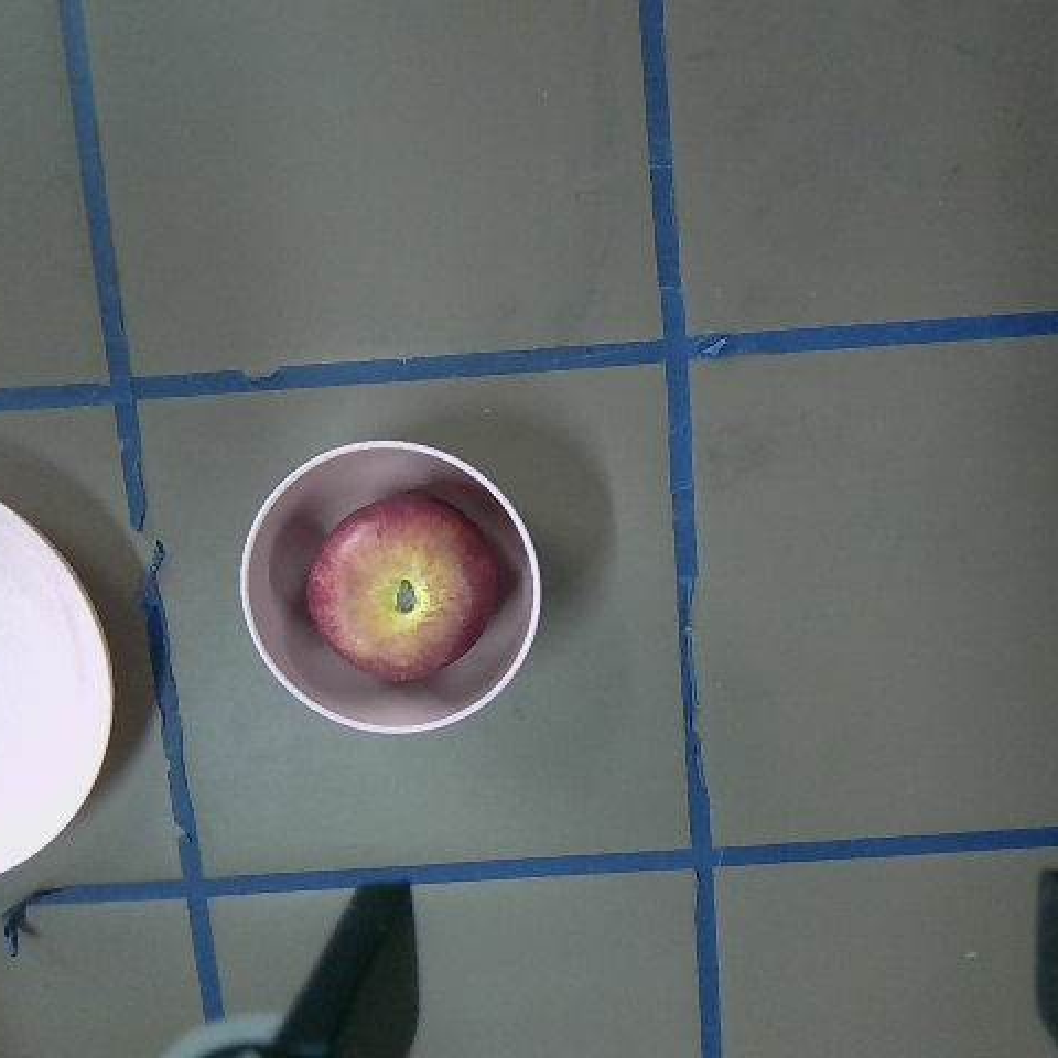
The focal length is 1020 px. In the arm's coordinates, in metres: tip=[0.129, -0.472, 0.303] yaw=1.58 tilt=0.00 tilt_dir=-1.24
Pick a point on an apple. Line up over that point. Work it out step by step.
Apple: at (402, 583)
Going straight down, the gripper lands at: (677, 589)
Offset right in the image ≈ -0.108 m
Offset up in the image ≈ 0.016 m
Image right, in the arm's axes = (cos(yaw), sin(yaw)) = (cos(1.58), sin(1.58)) = (-0.009, 1.000)
Image up, in the arm's axes = (-sin(yaw), cos(yaw)) = (-1.000, -0.009)
Move = offset right × image right + offset up × image up = -0.108 × (-0.009, 1.000) + 0.016 × (-1.000, -0.009) = (-0.015, -0.108) m
New position = tip + move = (0.129, -0.472) + (-0.015, -0.108) = (0.114, -0.580) m
Distance to move = √((-0.015)² + (-0.108)²) = 0.109 m
Lined up already (within 0.02 m)? 0.109 ≥ 0.02, so no
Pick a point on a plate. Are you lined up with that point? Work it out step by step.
Plate: at (25, 695)
Going straight down, the gripper lands at: (677, 589)
Offset right in the image ≈ -0.300 m
Offset up in the image ≈ -0.043 m
Image right, in the arm's axes = (cos(yaw), sin(yaw)) = (cos(1.58), sin(1.58)) = (-0.009, 1.000)
Image up, in the arm's axes = (-sin(yaw), cos(yaw)) = (-1.000, -0.009)
Move = offset right × image right + offset up × image up = -0.300 × (-0.009, 1.000) + (-0.043) × (-1.000, -0.009) = (0.046, -0.300) m
New position = tip + move = (0.129, -0.472) + (0.046, -0.300) = (0.175, -0.772) m
Distance to move = √(0.046² + (-0.300)²) = 0.304 m
Lined up (within 0.02 m)? 0.304 ≥ 0.02, so no
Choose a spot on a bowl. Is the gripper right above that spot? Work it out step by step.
Bowl: at (353, 474)
Going straight down, the gripper lands at: (677, 589)
Offset right in the image ≈ -0.135 m
Offset up in the image ≈ 0.056 m
Image right, in the arm's axes = (cos(yaw), sin(yaw)) = (cos(1.58), sin(1.58)) = (-0.009, 1.000)
Image up, in the arm's axes = (-sin(yaw), cos(yaw)) = (-1.000, -0.009)
Move = offset right × image right + offset up × image up = -0.135 × (-0.009, 1.000) + 0.056 × (-1.000, -0.009) = (-0.055, -0.136) m
New position = tip + move = (0.129, -0.472) + (-0.055, -0.136) = (0.074, -0.608) m
Distance to move = √((-0.055)² + (-0.136)²) = 0.147 m
Lined up (within 0.02 m)? 0.147 ≥ 0.02, so no
